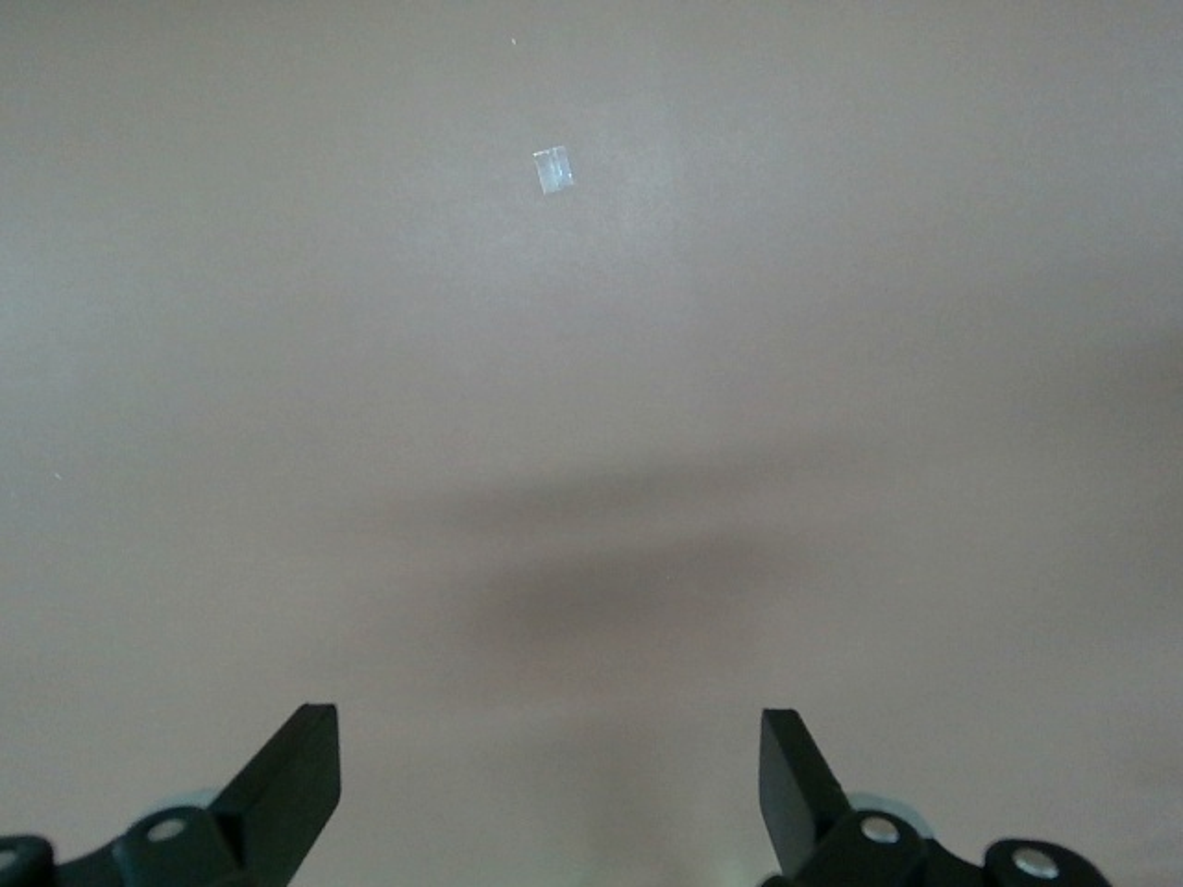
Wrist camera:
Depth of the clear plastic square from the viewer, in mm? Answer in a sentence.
I'd say 533 mm.

